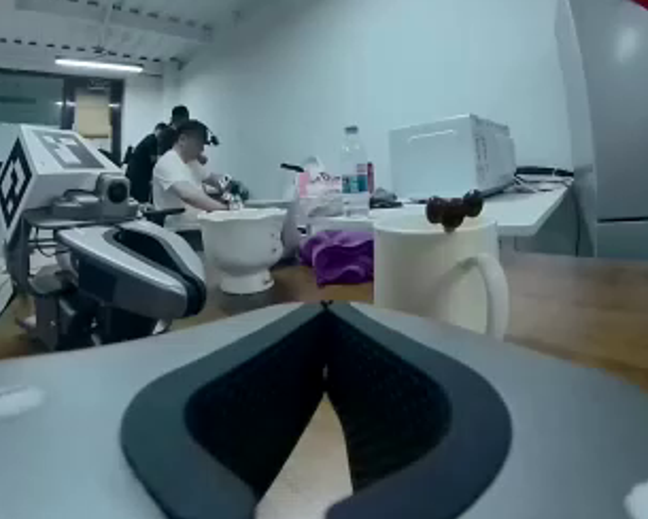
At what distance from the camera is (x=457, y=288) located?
17.2 centimetres

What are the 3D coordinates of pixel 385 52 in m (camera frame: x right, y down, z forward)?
(0.365, -1.179, 1.570)

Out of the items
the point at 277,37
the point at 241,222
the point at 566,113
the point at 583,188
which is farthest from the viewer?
the point at 277,37

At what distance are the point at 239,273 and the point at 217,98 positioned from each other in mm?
3262

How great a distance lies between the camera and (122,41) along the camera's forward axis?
2.750m

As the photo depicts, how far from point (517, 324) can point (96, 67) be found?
4.565m

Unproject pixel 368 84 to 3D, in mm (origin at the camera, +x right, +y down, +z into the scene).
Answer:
(272, -1036, 1710)

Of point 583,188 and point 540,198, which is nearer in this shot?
point 540,198

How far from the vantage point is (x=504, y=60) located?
1.160 meters

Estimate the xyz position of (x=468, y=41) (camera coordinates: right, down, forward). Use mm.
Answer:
(729, -1028, 1240)

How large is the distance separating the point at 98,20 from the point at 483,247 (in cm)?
383.0

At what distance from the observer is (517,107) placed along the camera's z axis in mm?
1196

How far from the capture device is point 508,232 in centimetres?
49.8

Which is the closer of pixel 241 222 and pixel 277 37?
pixel 241 222

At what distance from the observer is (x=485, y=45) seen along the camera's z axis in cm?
119.2

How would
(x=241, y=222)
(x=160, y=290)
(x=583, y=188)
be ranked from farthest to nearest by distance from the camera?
(x=583, y=188) → (x=241, y=222) → (x=160, y=290)

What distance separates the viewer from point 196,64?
3.220 m

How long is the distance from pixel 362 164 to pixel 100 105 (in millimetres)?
4052

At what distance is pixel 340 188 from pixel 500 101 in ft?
3.387

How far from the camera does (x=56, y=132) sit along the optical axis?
0.660 feet

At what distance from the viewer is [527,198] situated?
0.794 m

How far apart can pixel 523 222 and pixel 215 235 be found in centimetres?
49.0

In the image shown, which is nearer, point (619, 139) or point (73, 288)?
point (73, 288)
